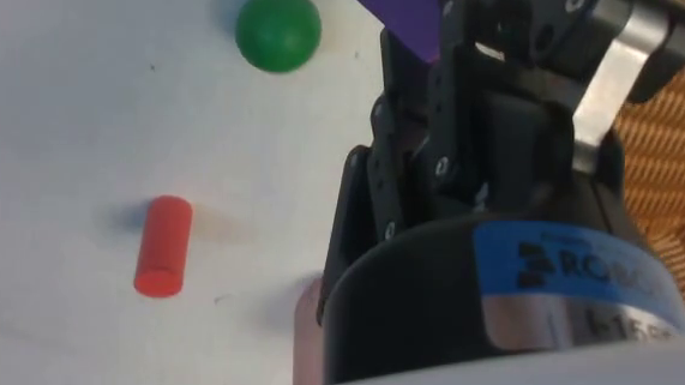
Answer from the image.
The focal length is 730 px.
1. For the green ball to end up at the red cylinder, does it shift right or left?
Left.
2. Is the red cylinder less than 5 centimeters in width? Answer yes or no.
Yes.
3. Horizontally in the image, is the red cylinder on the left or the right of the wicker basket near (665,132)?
Left.
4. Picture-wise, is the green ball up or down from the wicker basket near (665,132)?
Up.
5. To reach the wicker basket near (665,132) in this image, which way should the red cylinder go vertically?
Up.
